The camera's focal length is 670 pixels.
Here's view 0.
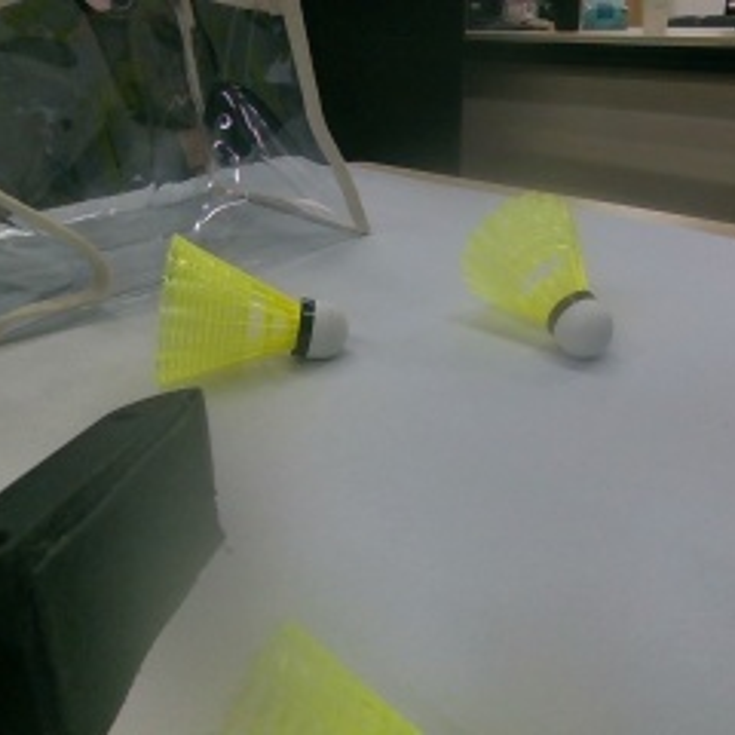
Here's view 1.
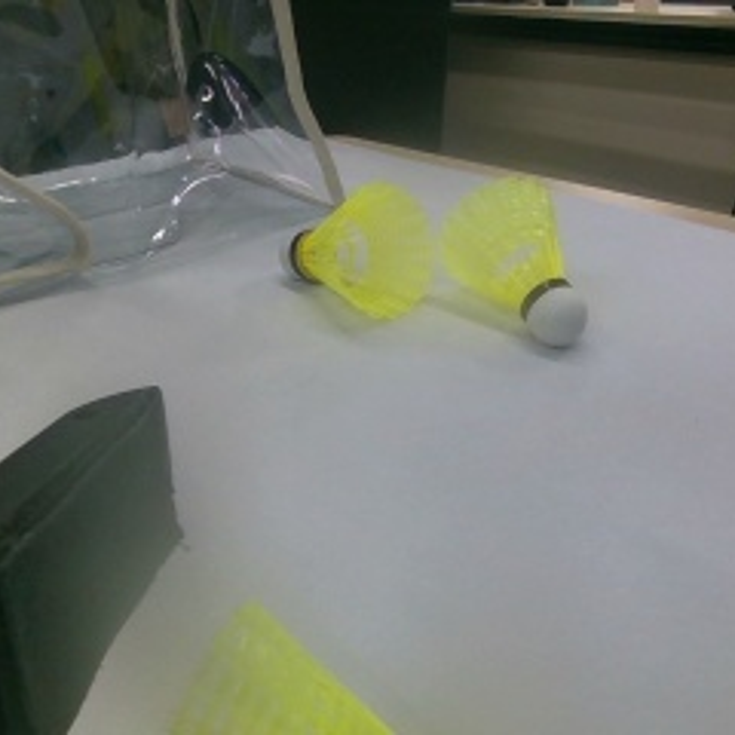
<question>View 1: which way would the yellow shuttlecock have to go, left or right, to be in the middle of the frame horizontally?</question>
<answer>left</answer>
